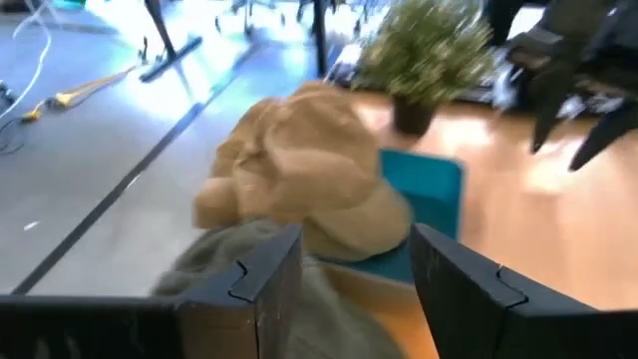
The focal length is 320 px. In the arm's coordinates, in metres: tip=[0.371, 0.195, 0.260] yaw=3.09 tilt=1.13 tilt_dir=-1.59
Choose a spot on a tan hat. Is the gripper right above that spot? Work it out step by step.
Tan hat: at (298, 171)
Going straight down, the gripper lands: below the picture
Gap right in the picture: about -0.040 m
Gap up in the picture: about 0.149 m
Picture right, in the arm's axes = (cos(yaw), sin(yaw)) = (cos(3.09), sin(3.09)) = (-0.999, 0.052)
Picture up, in the arm's axes = (-sin(yaw), cos(yaw)) = (-0.052, -0.999)
Move = gap right * picture right + gap up * picture up = -0.040 * (-0.999, 0.052) + 0.149 * (-0.052, -0.999) = (0.032, -0.151) m
Target = tip + move = (0.371, 0.195) + (0.032, -0.151) = (0.403, 0.044) m
Distance to move = sqrt(0.032^2 + (-0.151)^2) = 0.154 m
Lined up (within 0.02 m)? 0.154 >= 0.02, so no
